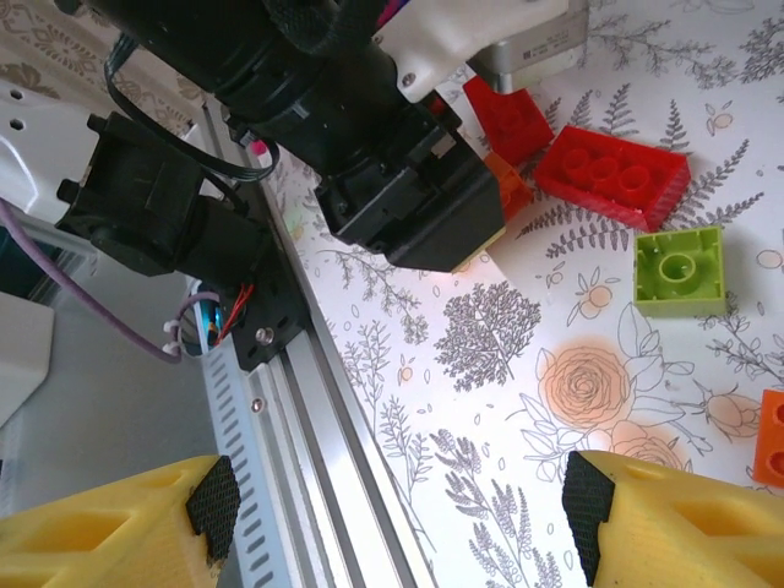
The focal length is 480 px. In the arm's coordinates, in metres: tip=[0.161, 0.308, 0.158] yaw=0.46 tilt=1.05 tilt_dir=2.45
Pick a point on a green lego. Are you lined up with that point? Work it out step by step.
Green lego: at (678, 270)
Spot straight below the gripper: (597, 506)
Gap right in the picture ≈ 0.055 m
Gap up in the picture ≈ 0.087 m
Picture right, in the arm's axes = (cos(yaw), sin(yaw)) = (cos(0.46), sin(0.46)) = (0.896, 0.444)
Picture up, in the arm's axes = (-sin(yaw), cos(yaw)) = (-0.444, 0.896)
Move = gap right · picture right + gap up · picture up = 0.055 · (0.896, 0.444) + 0.087 · (-0.444, 0.896) = (0.011, 0.102) m
Target = tip + move = (0.161, 0.308) + (0.011, 0.102) = (0.172, 0.410) m
Distance to move = √(0.011² + 0.102²) = 0.103 m
Lined up (within 0.02 m)? 0.103 ≥ 0.02, so no
